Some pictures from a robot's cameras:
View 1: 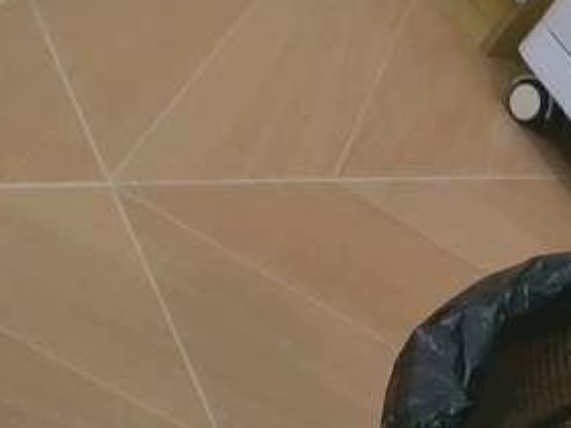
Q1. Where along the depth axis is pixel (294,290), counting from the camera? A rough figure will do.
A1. It's about 57 cm away.

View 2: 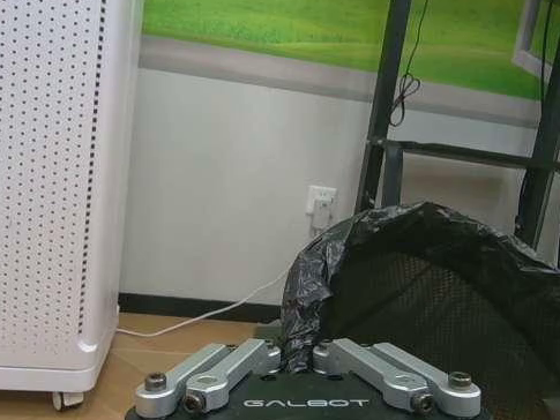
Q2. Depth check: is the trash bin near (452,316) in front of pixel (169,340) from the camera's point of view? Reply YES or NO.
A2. YES

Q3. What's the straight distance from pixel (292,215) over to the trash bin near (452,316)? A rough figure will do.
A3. Roughly 108 cm in a straight line.

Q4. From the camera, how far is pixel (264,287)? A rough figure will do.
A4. About 137 cm from the camera.

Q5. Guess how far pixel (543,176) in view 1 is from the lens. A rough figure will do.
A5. Close to 85 cm.

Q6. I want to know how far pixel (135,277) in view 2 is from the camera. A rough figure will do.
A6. 130 cm, roughly.

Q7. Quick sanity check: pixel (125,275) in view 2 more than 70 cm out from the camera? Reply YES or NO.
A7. YES

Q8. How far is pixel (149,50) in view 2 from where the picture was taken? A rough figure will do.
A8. About 121 cm from the camera.

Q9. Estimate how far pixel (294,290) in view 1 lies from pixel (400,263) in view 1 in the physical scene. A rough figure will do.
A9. About 11 cm apart.

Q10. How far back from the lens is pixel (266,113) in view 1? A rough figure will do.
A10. Maybe 70 cm.

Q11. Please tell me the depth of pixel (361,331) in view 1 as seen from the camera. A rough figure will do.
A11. 57 cm from the camera.

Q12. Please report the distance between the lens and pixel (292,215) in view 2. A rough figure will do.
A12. Roughly 135 cm.

